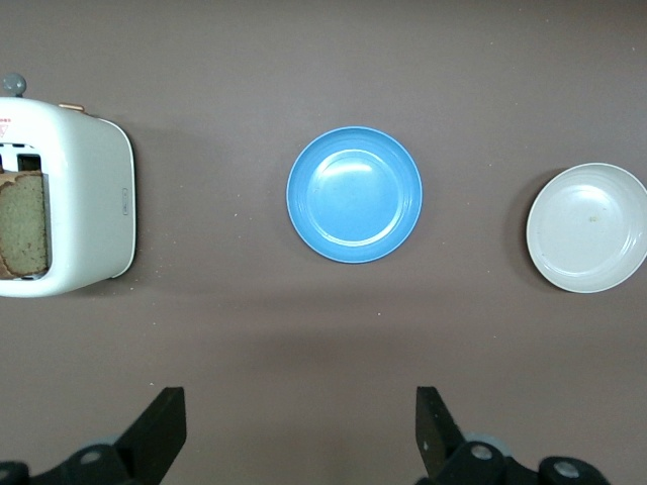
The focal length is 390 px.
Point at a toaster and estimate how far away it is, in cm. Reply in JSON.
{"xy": [82, 152], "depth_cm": 45.2}
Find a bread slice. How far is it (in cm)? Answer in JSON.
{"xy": [23, 236], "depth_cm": 40.1}
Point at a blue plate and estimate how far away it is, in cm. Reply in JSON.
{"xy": [354, 182], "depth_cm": 58.8}
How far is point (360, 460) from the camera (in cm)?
65.0
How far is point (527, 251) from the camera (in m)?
0.61
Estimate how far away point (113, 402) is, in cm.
62.6
